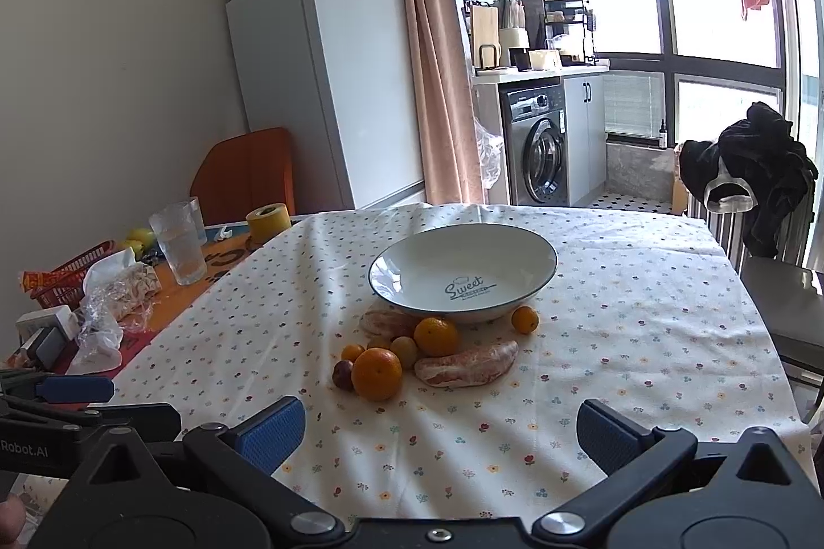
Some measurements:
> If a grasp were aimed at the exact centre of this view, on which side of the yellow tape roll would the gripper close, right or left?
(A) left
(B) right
B
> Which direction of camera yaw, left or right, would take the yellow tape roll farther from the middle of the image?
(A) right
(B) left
A
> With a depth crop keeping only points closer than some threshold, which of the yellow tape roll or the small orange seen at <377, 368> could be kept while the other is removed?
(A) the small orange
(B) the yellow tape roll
A
